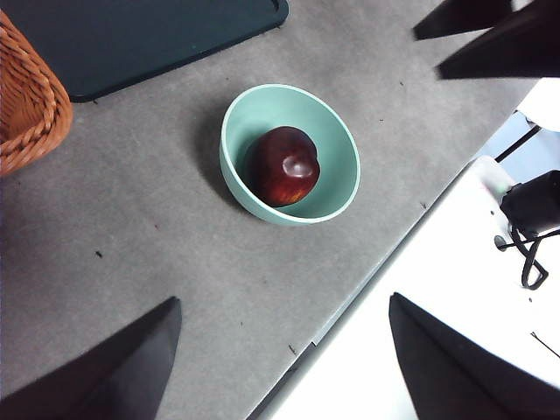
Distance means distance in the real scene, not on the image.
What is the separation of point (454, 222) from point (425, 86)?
18.5cm

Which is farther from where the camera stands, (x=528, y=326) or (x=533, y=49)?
(x=528, y=326)

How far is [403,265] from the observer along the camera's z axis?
0.39 m

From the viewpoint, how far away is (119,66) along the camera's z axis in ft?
1.07

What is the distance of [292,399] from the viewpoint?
297 millimetres

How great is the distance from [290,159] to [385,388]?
0.21m

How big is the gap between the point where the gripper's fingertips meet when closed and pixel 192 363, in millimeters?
184

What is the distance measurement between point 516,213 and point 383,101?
201mm

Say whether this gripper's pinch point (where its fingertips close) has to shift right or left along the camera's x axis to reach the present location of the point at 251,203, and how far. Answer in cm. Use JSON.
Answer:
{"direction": "left", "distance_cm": 2.7}

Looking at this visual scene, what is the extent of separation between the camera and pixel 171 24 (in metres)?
0.36

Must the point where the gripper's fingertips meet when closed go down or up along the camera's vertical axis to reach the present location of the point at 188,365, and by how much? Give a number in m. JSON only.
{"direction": "down", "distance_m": 0.077}

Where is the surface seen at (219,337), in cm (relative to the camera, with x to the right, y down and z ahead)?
(-4.9, 9.3, 29.1)

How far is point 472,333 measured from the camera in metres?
0.40

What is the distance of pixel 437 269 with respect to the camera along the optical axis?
40.5 cm

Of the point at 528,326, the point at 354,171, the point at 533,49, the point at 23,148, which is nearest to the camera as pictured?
the point at 533,49

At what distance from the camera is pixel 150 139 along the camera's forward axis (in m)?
0.32

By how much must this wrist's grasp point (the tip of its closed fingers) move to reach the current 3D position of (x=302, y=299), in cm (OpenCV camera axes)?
(1.2, 4.5, 20.7)

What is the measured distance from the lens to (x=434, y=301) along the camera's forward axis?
38.9cm

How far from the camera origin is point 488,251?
44.7 centimetres

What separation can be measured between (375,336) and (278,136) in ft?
0.63

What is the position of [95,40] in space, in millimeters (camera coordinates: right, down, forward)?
(-156, -139, 327)

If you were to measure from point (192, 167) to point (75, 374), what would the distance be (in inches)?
10.30

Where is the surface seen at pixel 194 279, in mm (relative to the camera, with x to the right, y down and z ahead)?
(-69, 52, 298)

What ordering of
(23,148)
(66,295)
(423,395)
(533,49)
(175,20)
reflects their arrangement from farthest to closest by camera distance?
1. (175,20)
2. (66,295)
3. (23,148)
4. (533,49)
5. (423,395)

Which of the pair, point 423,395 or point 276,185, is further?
point 276,185

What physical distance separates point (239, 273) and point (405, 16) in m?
0.44

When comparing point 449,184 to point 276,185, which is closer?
point 276,185
